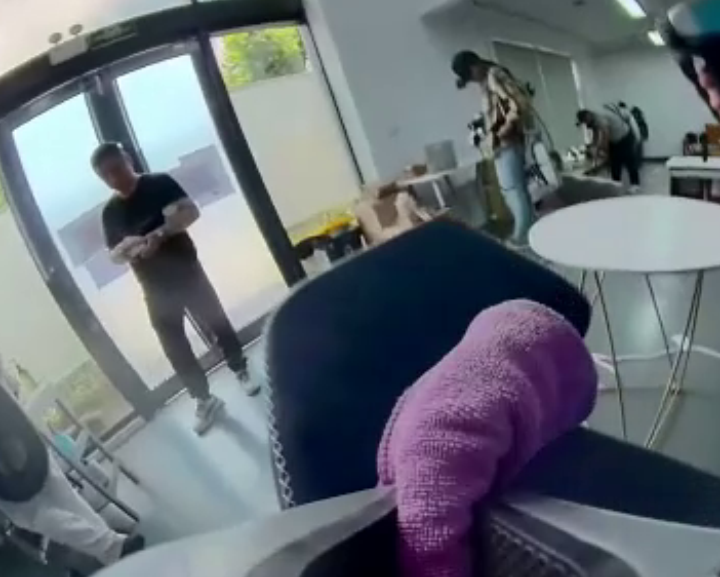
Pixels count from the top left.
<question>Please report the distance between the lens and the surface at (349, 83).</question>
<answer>Approximately 243.0 cm</answer>
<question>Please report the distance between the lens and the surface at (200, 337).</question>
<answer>Approximately 230.0 cm</answer>
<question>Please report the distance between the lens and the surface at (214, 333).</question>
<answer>Approximately 181.7 cm</answer>
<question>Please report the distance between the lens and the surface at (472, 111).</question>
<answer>Approximately 317.4 cm</answer>
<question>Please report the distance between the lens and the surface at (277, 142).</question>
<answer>Approximately 249.2 cm</answer>
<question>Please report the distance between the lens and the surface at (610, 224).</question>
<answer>Approximately 54.7 cm</answer>
